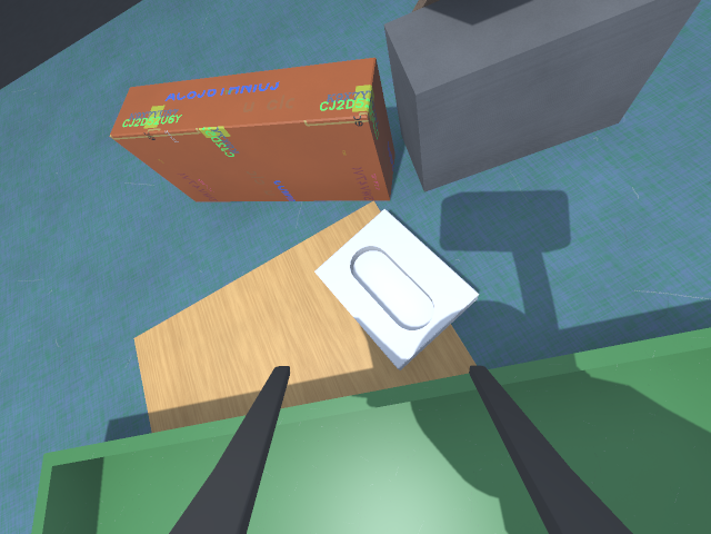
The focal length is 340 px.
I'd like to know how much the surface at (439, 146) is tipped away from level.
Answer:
90°.
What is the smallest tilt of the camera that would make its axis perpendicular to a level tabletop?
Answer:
24°.
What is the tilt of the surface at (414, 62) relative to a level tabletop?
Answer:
0°.
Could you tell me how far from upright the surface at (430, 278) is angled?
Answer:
90°.
